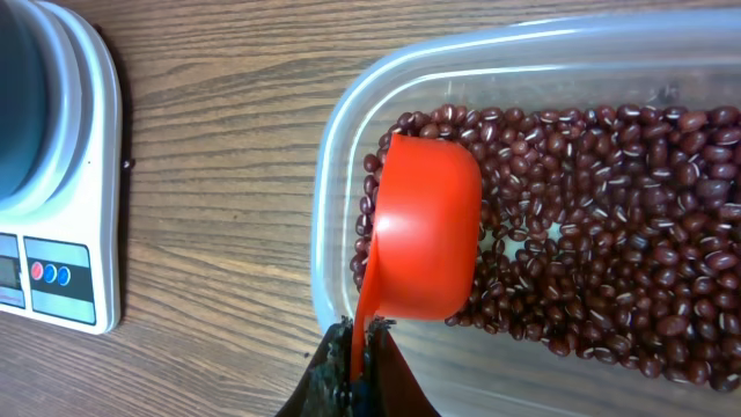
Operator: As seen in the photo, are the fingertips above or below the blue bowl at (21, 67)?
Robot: Below.
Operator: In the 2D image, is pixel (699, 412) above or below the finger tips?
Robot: Below.
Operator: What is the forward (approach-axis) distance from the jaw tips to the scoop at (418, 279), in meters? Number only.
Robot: 0.019
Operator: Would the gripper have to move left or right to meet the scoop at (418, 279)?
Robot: right
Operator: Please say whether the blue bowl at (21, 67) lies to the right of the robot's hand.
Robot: No.
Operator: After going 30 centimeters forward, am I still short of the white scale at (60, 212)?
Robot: No.
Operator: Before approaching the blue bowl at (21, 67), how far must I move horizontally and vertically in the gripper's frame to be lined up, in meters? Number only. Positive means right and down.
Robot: (-0.188, -0.056)
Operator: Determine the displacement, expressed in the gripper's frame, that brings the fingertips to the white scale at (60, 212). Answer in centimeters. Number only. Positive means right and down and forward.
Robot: (-20.3, 3.4, 14.8)
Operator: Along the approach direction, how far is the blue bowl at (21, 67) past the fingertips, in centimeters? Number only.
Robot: 14.2
